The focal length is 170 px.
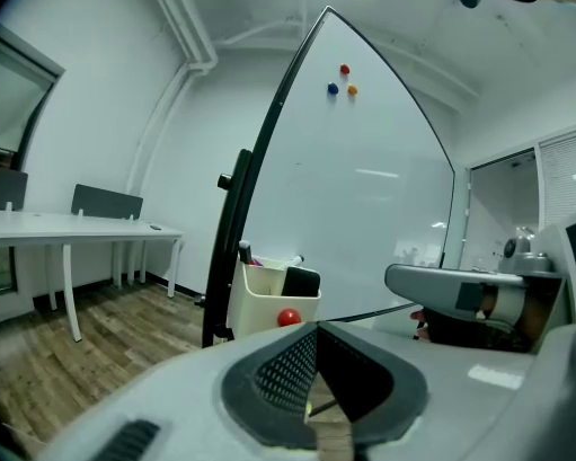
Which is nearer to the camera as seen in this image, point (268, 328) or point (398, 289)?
point (398, 289)

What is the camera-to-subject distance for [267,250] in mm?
308

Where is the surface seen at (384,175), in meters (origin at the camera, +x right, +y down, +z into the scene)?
(0.275, -0.164, 0.433)

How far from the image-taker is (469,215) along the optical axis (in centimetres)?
138.0

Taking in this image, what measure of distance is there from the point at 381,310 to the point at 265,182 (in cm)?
57.3

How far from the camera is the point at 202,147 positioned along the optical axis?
1.757 metres

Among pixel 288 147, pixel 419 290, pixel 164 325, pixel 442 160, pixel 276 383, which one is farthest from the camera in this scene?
pixel 164 325

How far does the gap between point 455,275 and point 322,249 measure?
291 millimetres

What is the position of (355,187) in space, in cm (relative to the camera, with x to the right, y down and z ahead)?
(16.1, -10.5, 38.5)

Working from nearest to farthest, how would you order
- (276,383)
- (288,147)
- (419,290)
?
(276,383)
(419,290)
(288,147)

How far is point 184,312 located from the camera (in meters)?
1.525

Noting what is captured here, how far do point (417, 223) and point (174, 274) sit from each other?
2226 mm

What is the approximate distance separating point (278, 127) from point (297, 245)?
22.3 cm

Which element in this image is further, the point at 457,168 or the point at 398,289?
the point at 457,168

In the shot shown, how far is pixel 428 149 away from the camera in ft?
1.889

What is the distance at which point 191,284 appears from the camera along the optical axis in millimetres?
1819

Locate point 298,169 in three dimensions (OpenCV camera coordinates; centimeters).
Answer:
(1.8, -11.6, 31.5)

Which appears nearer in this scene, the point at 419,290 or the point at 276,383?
the point at 276,383

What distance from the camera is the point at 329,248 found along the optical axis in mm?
369

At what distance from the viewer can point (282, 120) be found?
0.952ft

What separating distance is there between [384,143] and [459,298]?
497 millimetres

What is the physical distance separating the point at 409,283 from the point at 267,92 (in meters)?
2.360

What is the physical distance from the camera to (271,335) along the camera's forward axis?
0.087m
